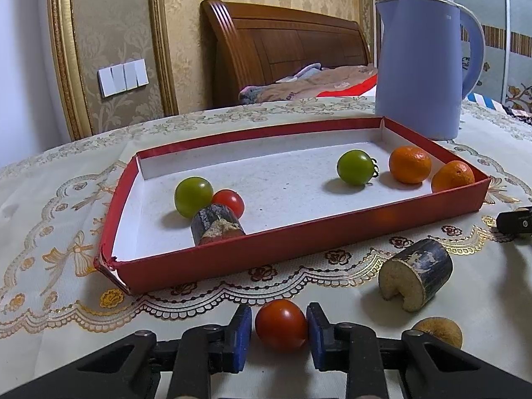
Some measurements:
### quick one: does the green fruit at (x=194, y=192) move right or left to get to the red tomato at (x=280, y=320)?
right

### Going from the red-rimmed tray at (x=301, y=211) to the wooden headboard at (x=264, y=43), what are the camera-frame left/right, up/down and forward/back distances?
left by 8.4 centimeters, up by 86.5 centimeters and forward by 97.0 centimeters

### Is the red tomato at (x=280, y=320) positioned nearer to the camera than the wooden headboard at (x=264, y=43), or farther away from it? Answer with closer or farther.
closer

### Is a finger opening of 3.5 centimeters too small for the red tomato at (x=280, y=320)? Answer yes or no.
no

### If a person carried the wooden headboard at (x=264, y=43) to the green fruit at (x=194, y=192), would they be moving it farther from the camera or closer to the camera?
closer

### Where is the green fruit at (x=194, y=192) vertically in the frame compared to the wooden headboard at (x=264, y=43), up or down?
down

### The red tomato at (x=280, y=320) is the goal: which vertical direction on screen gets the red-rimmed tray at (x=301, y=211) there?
down

